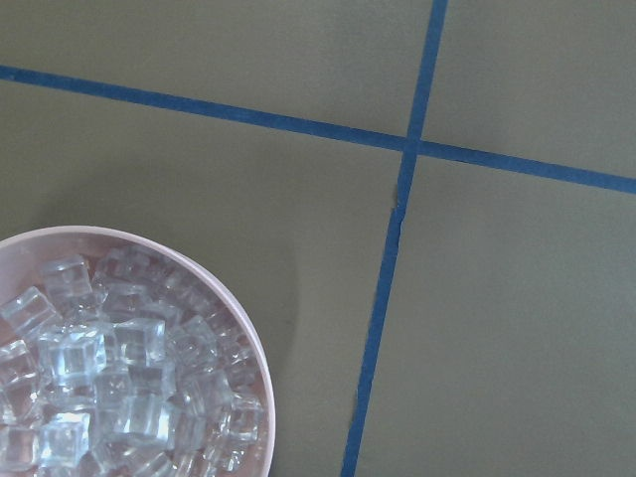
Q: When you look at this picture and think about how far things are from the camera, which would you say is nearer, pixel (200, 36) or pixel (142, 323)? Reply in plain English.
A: Looks like pixel (142, 323).
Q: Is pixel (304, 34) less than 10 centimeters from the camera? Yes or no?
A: no
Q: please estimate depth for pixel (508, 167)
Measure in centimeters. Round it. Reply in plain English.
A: Estimated at 32 centimeters.
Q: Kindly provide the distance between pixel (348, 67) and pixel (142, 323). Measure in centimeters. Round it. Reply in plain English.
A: Roughly 22 centimeters.
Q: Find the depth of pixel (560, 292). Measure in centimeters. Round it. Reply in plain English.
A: 32 centimeters from the camera.
